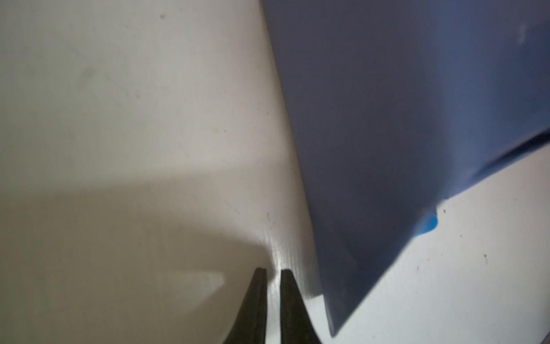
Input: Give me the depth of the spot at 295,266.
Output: Close to 4.3 in.
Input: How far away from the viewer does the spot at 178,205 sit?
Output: It's roughly 3.4 in from the lens.
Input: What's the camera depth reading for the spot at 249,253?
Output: Somewhere near 3.9 in.
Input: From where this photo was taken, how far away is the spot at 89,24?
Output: Estimated at 3.0 in.
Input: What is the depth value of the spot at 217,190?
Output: The spot at 217,190 sits about 3.7 in away.
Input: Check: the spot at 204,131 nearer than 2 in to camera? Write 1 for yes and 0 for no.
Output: 0
